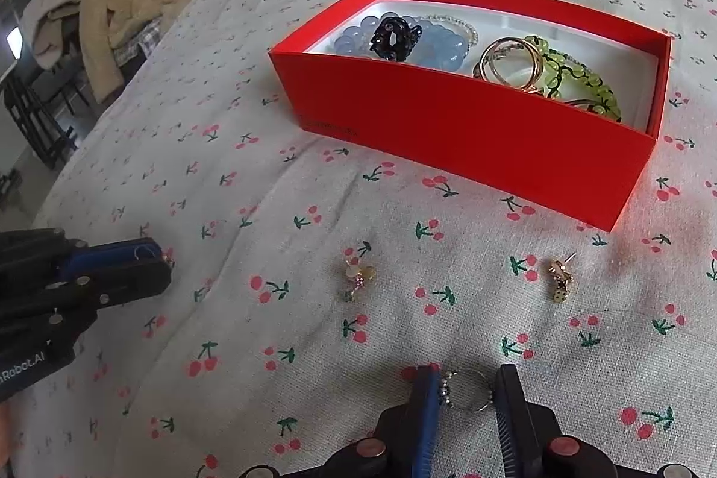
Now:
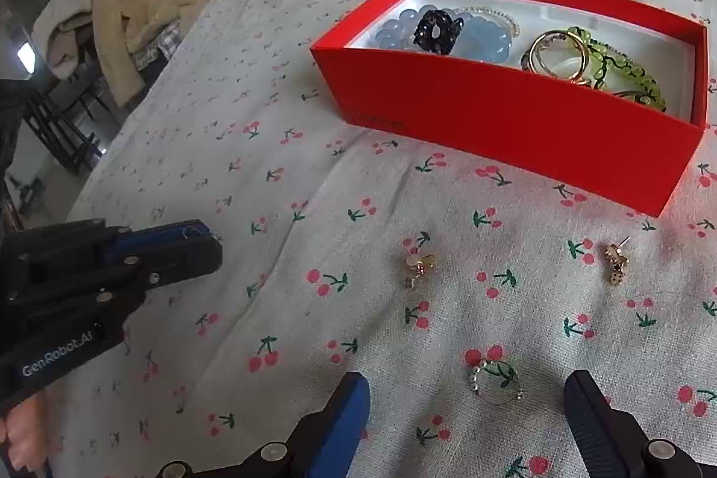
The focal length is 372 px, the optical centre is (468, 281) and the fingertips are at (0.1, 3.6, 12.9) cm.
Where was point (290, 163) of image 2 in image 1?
[243, 168]
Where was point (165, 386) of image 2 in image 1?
[113, 386]
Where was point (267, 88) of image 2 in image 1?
[231, 91]
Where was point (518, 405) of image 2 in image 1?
[452, 423]
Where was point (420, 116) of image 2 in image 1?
[372, 124]
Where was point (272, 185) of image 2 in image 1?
[224, 189]
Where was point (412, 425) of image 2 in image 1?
[345, 438]
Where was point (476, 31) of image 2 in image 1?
[433, 39]
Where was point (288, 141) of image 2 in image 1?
[244, 146]
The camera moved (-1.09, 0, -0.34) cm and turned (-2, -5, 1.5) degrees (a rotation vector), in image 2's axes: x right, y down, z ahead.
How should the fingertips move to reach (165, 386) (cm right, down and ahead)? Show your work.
In image 1: (113, 386)
Lens distortion: too large to triangulate
Depth ≈ 12.7 cm
Right of the camera ≈ -14.3 cm
Down from the camera ≈ 4.9 cm
From the fingertips = (right, down, depth) − fingertips = (-14.3, 4.9, 12.7) − (0.1, 3.6, 12.9) = (-14.4, 1.3, -0.2) cm
Is that point where the fingertips would close? no
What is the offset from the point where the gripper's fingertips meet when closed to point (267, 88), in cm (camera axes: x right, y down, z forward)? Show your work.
In image 1: (231, 91)
Lens distortion: too large to triangulate
Depth ≈ 21.5 cm
Right of the camera ≈ -14.6 cm
Down from the camera ≈ -14.1 cm
From the fingertips = (right, down, depth) − fingertips = (-14.6, -14.1, 21.5) − (0.1, 3.6, 12.9) = (-14.7, -17.7, 8.6) cm
Is that point where the fingertips would close? no
